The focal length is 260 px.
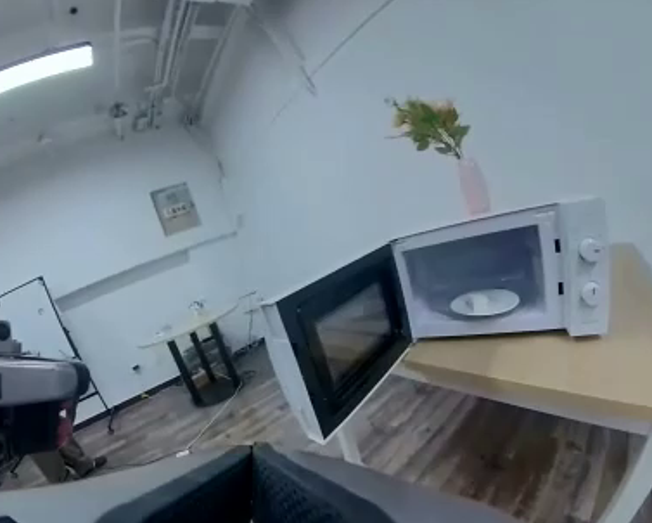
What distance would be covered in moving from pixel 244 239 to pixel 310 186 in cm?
142.8

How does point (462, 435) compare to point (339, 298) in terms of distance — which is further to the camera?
point (462, 435)

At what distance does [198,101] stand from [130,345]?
9.782 feet

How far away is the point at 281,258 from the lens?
2649mm

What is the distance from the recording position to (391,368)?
0.511 m

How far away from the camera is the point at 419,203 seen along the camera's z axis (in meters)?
1.463

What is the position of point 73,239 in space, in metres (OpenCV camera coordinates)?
(-2.557, -0.365, 1.950)

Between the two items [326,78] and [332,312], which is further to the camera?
[326,78]

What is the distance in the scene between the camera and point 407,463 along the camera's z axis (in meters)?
0.969

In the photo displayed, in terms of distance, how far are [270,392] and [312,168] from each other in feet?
5.699

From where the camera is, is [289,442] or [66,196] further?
[66,196]

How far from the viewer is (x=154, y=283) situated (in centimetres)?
246.6

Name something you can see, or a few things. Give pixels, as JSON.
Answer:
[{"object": "microwave", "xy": [512, 274]}]

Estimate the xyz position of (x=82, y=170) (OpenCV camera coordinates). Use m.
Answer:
(-2.573, -1.176, 2.102)

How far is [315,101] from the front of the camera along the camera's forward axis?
1.764 metres

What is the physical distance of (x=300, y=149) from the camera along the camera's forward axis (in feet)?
6.606

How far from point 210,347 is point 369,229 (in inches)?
75.19

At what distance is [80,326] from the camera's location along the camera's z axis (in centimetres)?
185.2
